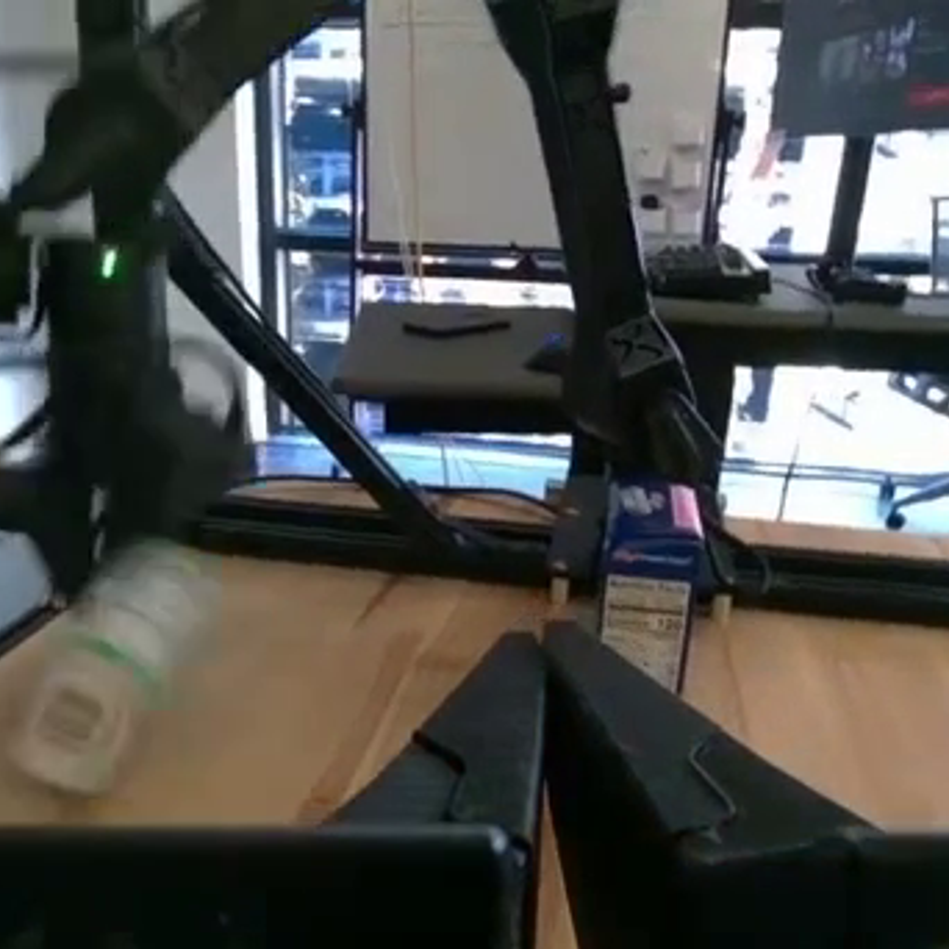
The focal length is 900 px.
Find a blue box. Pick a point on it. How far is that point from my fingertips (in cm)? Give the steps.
Where the fingertips would meet: at (545, 653), depth ≈ 10.9 cm
Blue box: at (650, 567), depth ≈ 39.3 cm
Forward = object depth - fingertip depth = 39.3 - 10.9 = 28.4 cm
Right of the fingertips ≈ 7.4 cm
Down from the fingertips ≈ 1.1 cm
Total distance = √(forward² + right² + down²) = √(28.4² + 7.4² + 1.1²) = 29.4 cm
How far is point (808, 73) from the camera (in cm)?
114.8
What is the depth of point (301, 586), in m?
0.61
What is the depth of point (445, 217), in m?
3.38
